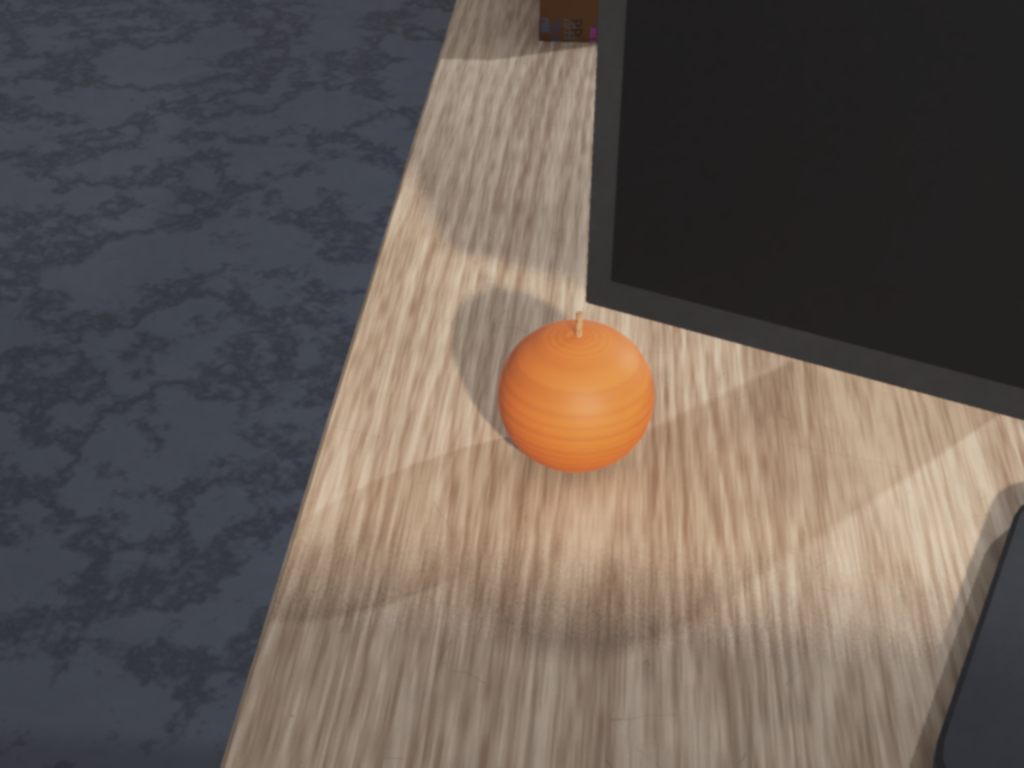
Between the point at x=999, y=595 and the point at x=697, y=41, which is further from where the shot was taken?
Answer:
the point at x=999, y=595
please estimate depth for the point at x=762, y=364
Answer:
about 63.8 cm
Compute the norm of the vector from the point at x=451, y=670 to the point at x=697, y=41.
Answer:
about 21.5 cm
Identify the one closer to the camera: the point at x=641, y=435 or the point at x=76, y=319.
Answer:
the point at x=641, y=435
What's the depth of the point at x=646, y=410 in this frame?
Answer:
about 55.8 cm
How far away from the viewer does the point at x=451, y=670 sit?
Answer:
about 49.2 cm
